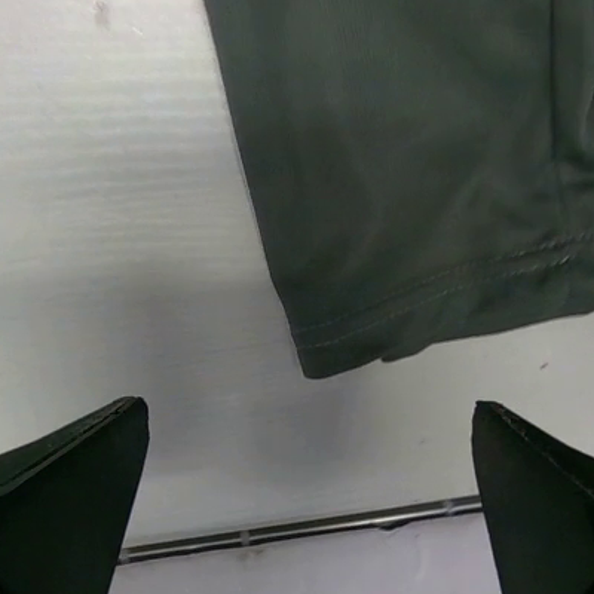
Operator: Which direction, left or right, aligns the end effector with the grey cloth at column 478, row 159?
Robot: The answer is right.
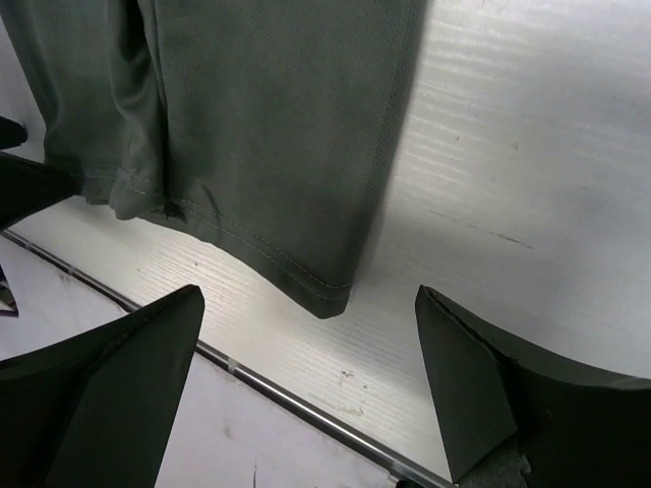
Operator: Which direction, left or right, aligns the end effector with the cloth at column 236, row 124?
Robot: The answer is left.
